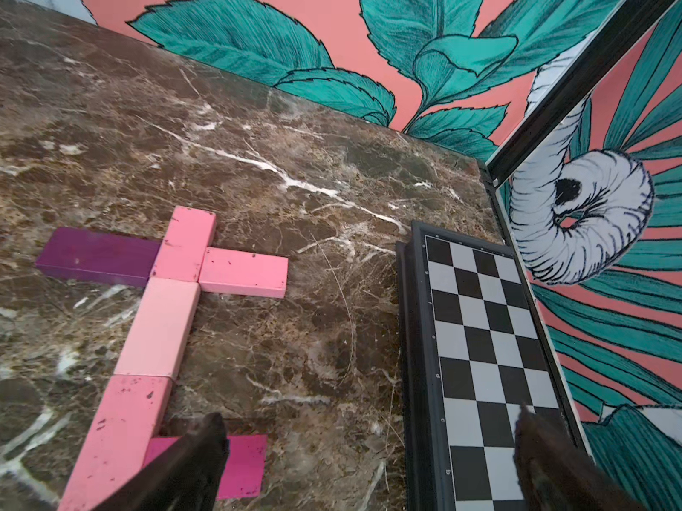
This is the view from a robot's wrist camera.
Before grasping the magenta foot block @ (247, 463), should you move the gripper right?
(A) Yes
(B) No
(B)
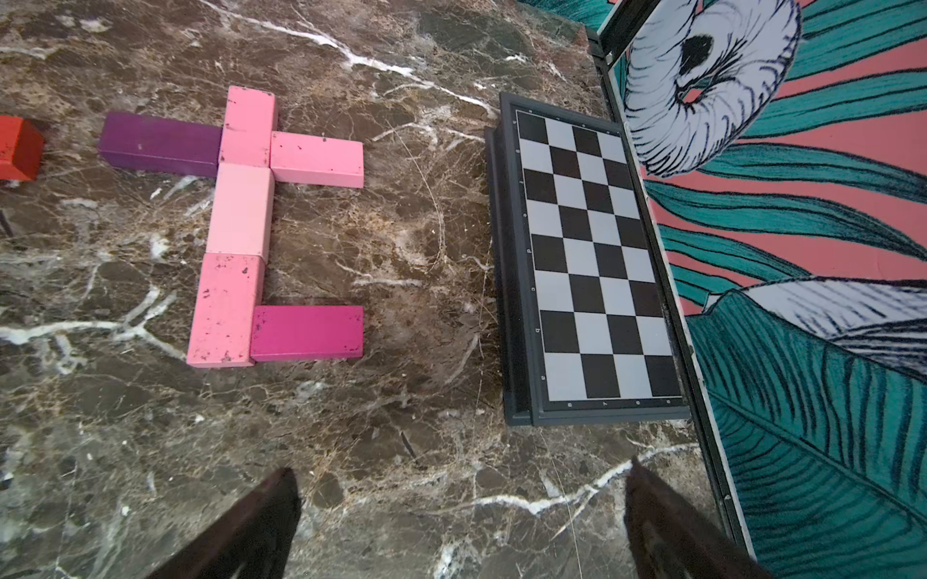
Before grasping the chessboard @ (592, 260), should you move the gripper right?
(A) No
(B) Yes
(B)
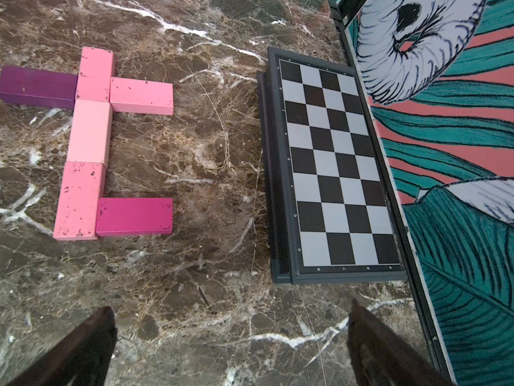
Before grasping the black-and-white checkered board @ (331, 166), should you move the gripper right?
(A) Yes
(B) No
(A)
